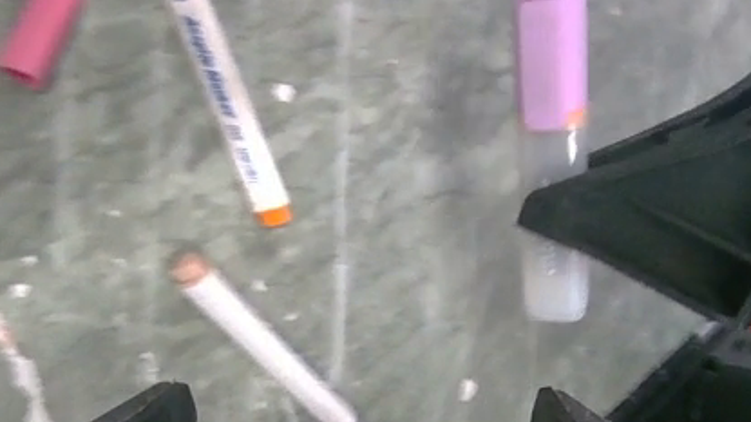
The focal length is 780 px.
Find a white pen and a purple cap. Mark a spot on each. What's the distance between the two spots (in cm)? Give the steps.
White pen: pixel (205, 287), depth ≈ 25.4 cm
Purple cap: pixel (551, 4), depth ≈ 24.2 cm
Offset in the image plane ≈ 14.1 cm
Depth offset = 25.4 - 24.2 = 1.2 cm
Total distance = sqrt(offset in the image plane^2 + depth offset^2) = sqrt(14.1^2 + 1.2^2) = 14.2 cm
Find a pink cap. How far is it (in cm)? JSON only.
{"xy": [35, 42], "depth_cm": 20.9}
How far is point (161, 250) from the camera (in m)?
0.250
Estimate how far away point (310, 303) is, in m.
0.294
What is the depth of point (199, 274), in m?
0.252
